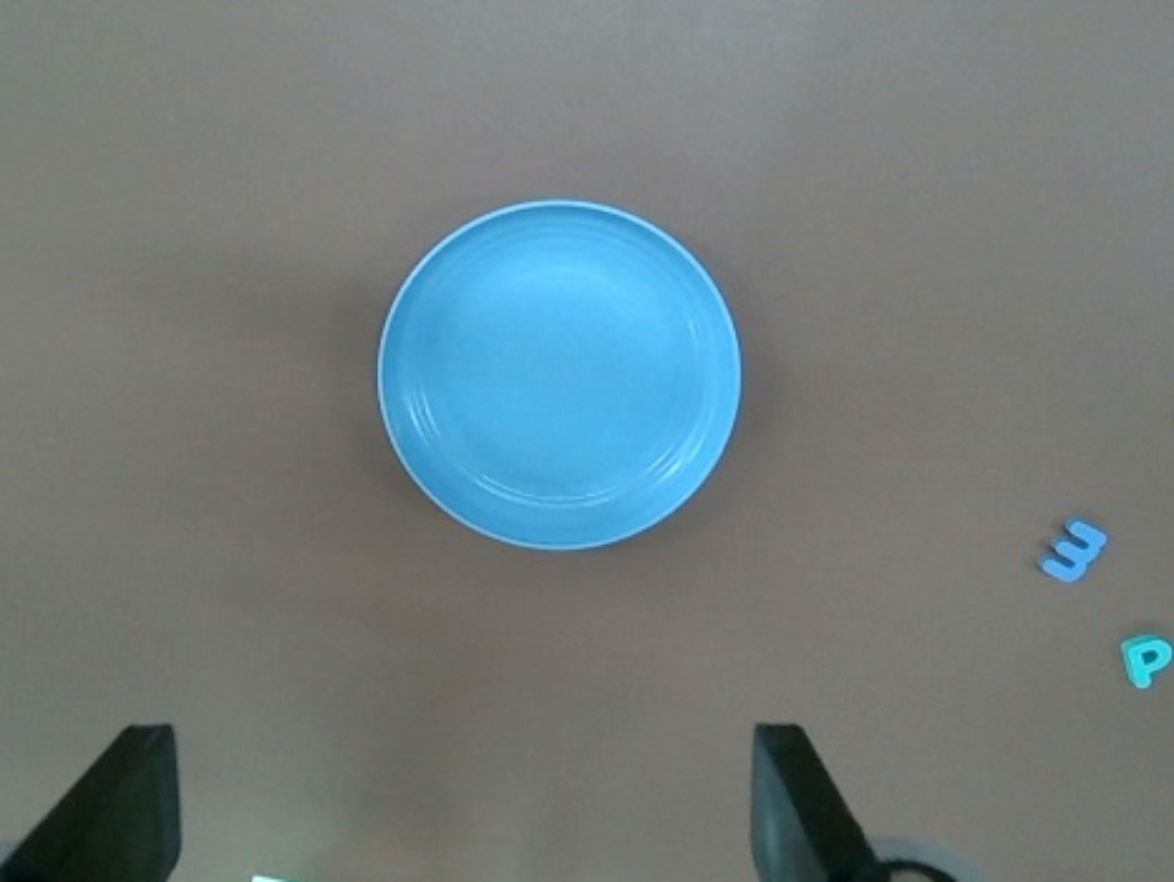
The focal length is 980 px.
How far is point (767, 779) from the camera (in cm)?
14.2
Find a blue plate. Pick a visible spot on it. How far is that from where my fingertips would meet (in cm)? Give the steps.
Where the fingertips would meet: at (467, 745), depth ≈ 16.4 cm
Blue plate: at (558, 371), depth ≈ 55.0 cm
Forward = object depth - fingertip depth = 55.0 - 16.4 = 38.6 cm
Right of the fingertips ≈ 2.7 cm
Down from the fingertips ≈ -6.5 cm
Total distance = √(forward² + right² + down²) = √(38.6² + 2.7² + (-6.5)²) = 39.2 cm
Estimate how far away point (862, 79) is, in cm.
51.1
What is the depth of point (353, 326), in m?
0.55
